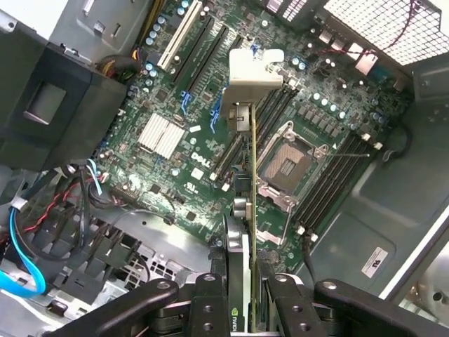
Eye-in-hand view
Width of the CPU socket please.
7.8 centimeters
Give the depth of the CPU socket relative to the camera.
36.0 centimeters
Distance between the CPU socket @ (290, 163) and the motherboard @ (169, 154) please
15.6 centimeters
